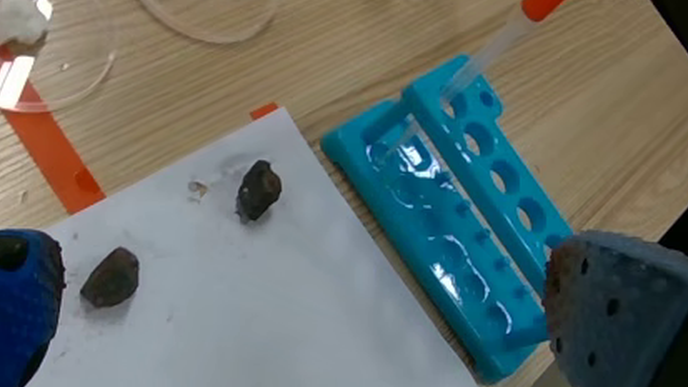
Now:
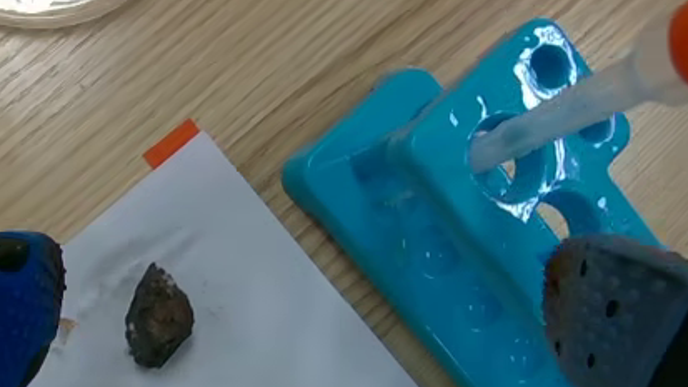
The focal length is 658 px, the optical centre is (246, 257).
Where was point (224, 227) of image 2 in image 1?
[290, 159]
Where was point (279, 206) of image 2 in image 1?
[319, 156]
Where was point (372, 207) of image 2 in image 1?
[372, 159]
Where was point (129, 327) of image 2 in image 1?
[242, 192]
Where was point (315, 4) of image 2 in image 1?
[339, 65]
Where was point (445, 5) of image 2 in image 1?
[403, 82]
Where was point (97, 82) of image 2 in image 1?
[228, 72]
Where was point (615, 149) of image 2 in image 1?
[498, 113]
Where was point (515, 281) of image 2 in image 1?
[459, 153]
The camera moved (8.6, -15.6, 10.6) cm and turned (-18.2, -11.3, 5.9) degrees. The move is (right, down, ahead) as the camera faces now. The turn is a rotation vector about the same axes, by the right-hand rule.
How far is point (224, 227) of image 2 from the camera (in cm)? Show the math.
Match in image 1: (290, 159)
Lens distortion: small
Without the rotation = (290, 159) rotated by (18.2, 11.3, -5.9) degrees = (413, -94)
Disparity in y = -94 - 227 = -321 px
Pixels from centre = -94 - 257 = -351 px
Depth = (focal length * move down - pixels from centre * move ahead) / disparity = (658 * (-15.6) - (-351) * 10.6) / (-321) = (-10264.8 - (-3720.6)) / (-321) = -6544.2 / (-321) = 20.4 cm
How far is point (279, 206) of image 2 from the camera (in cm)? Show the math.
Match in image 1: (319, 156)
Lens distortion: small
Without the rotation = (319, 156) rotated by (18.2, 11.3, -5.9) degrees = (448, -104)
Disparity in y = -104 - 206 = -310 px
Pixels from centre = -104 - 257 = -361 px
Depth = (focal length * move down - pixels from centre * move ahead) / disparity = (658 * (-15.6) - (-361) * 10.6) / (-310) = (-10264.8 - (-3826.6)) / (-310) = -6438.2 / (-310) = 20.8 cm
